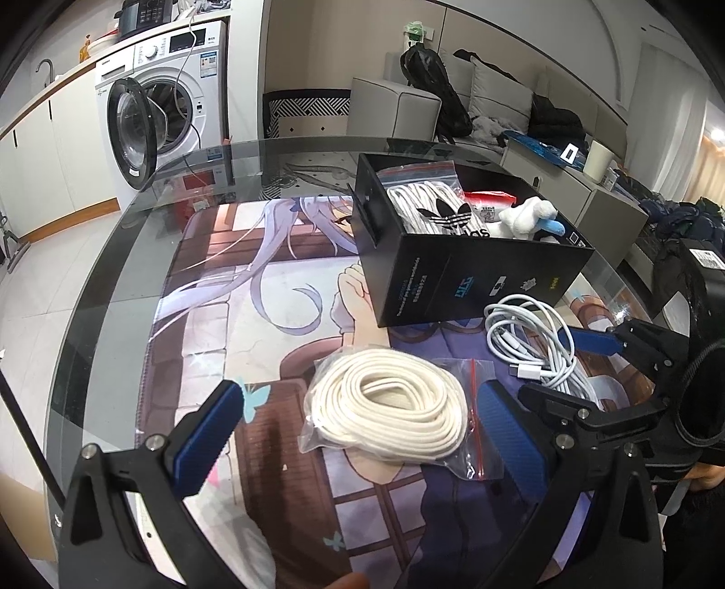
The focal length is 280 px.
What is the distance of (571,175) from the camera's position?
60.4 centimetres

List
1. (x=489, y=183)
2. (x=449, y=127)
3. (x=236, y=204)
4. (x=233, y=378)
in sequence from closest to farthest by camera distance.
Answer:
(x=233, y=378), (x=489, y=183), (x=236, y=204), (x=449, y=127)

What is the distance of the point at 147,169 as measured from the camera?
65.5 cm

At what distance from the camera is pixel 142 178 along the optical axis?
712 mm

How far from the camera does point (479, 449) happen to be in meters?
0.130

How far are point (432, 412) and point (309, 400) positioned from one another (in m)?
0.062

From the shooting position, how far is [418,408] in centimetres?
13.5

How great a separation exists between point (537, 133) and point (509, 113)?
257mm

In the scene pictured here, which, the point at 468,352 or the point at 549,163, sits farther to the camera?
the point at 549,163

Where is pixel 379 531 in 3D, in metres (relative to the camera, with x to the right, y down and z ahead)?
(0.009, 0.111, 0.100)

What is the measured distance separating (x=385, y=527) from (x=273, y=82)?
1.830 m

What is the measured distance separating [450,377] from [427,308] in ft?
0.155

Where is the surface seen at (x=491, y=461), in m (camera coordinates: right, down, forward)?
(0.075, 0.092, 0.127)

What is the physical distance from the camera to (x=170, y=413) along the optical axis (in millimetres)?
123

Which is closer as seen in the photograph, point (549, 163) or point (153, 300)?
point (153, 300)

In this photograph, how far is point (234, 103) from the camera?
0.844 meters

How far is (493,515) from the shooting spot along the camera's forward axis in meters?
0.104

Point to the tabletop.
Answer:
(91,317)
